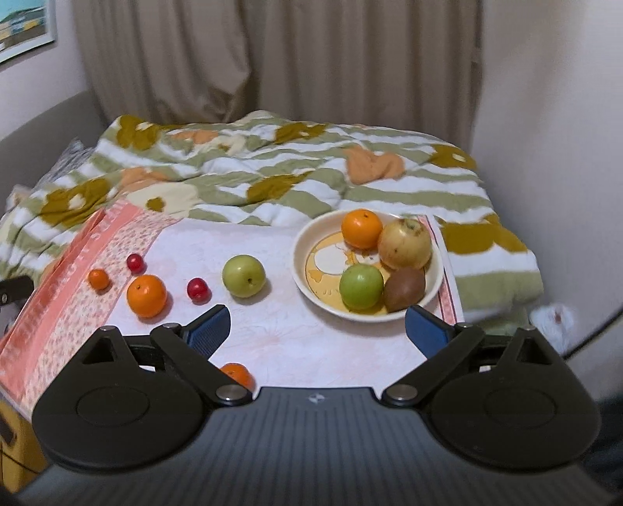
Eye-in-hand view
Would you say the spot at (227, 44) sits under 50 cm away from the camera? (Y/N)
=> N.
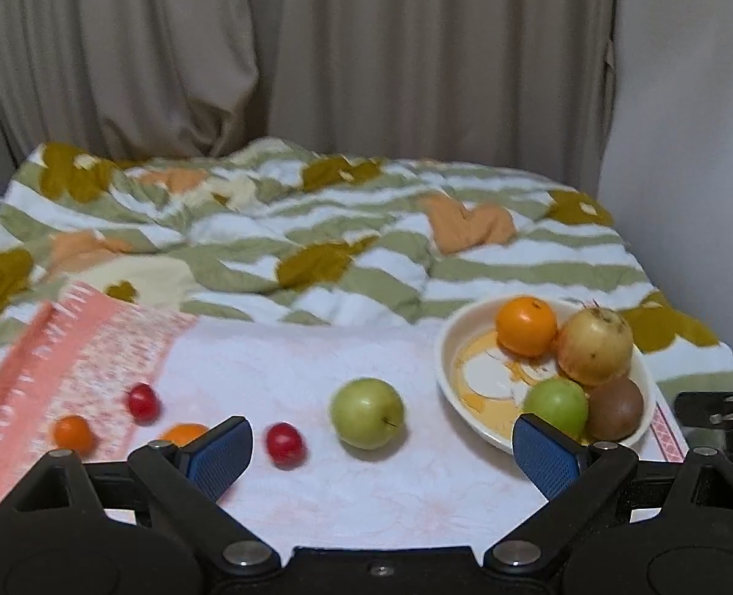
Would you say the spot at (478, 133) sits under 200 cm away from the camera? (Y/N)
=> Y.
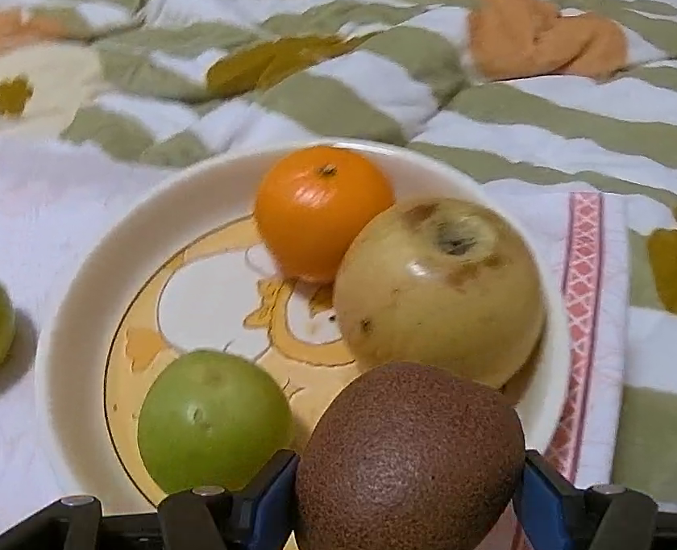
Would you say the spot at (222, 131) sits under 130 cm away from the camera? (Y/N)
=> Y.
